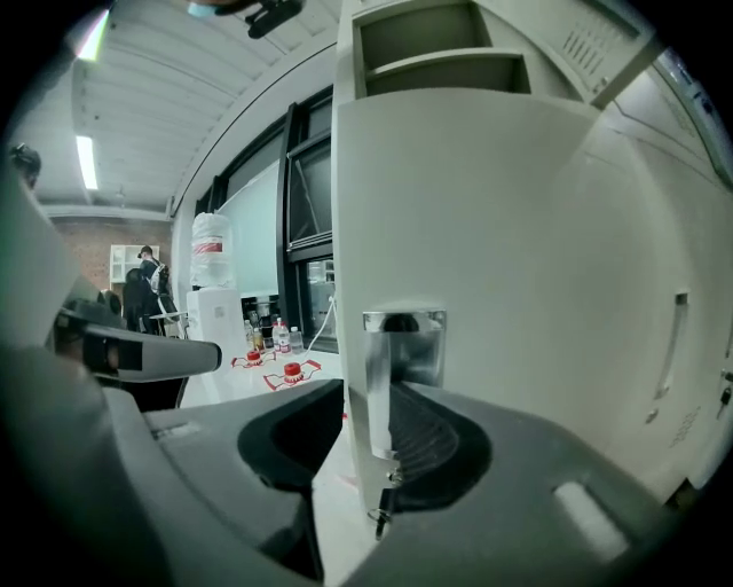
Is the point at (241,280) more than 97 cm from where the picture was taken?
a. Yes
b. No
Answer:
a. Yes
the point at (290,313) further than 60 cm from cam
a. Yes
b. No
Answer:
a. Yes
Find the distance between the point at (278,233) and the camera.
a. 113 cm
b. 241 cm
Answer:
a. 113 cm
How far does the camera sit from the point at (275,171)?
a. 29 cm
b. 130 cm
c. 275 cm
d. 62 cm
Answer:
b. 130 cm
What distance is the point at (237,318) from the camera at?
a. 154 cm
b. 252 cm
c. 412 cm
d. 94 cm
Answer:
d. 94 cm
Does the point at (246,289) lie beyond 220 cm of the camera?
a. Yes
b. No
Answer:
b. No
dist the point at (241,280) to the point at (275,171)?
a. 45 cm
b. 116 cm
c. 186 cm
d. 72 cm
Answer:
b. 116 cm
